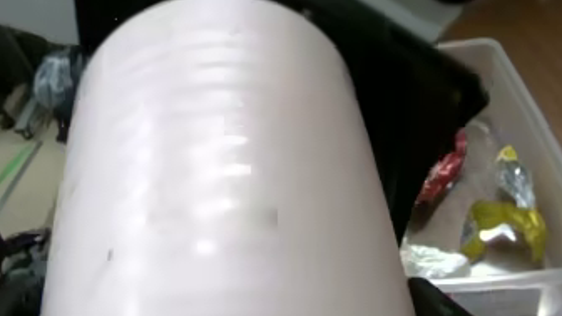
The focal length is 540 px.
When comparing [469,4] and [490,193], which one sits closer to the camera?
[469,4]

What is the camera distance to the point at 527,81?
710 millimetres

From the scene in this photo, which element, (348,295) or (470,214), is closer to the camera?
(348,295)

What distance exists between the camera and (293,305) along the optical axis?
73 mm

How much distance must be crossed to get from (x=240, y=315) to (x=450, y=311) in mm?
33

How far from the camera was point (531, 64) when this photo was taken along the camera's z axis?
0.735m

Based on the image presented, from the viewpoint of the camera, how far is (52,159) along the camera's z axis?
201.8cm

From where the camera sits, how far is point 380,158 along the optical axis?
6.17 inches

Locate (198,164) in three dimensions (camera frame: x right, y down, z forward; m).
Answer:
(-0.013, 0.001, 0.085)

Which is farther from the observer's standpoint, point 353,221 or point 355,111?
point 355,111

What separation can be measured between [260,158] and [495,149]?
0.599 meters

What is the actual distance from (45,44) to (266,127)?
2419mm

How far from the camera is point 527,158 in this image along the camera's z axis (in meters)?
0.546

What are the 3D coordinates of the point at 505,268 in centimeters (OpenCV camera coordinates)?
(19.9, 9.7, 52.2)

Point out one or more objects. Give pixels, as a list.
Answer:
- tub (559, 258)

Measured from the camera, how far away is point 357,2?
0.163 m

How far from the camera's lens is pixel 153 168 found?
0.085m

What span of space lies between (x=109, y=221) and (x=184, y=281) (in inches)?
0.68
